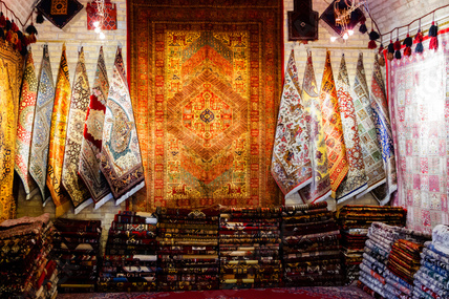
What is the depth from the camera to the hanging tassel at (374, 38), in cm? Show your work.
Edge pixels: (373, 29), (371, 49)
True size across the view: about 24.9 cm
Size in the image = sqrt((373 - 371)^2 + (49 - 29)^2) = 20 px
Focal length: about 380 px
Depth = focal length * true size / size in the image = 380 * 24.9 / 20 = 473.1 cm
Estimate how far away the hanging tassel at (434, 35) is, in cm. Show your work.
Edge pixels: (433, 20), (433, 49)
True size across the view: about 30.6 cm
Size in the image = 49 - 20 = 29 px
Depth = focal length * true size / size in the image = 380 * 30.6 / 29 = 401.0 cm
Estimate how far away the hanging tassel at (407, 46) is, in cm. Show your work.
Edge pixels: (408, 33), (407, 56)
True size across the view: about 26.9 cm
Size in the image = sqrt((408 - 407)^2 + (56 - 33)^2) = 23 px
Depth = focal length * true size / size in the image = 380 * 26.9 / 23 = 444.4 cm
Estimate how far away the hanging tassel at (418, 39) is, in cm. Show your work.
Edge pixels: (419, 29), (418, 53)
True size across the view: about 26.8 cm
Size in the image = sqrt((419 - 418)^2 + (53 - 29)^2) = 24 px
Depth = focal length * true size / size in the image = 380 * 26.8 / 24 = 424.3 cm
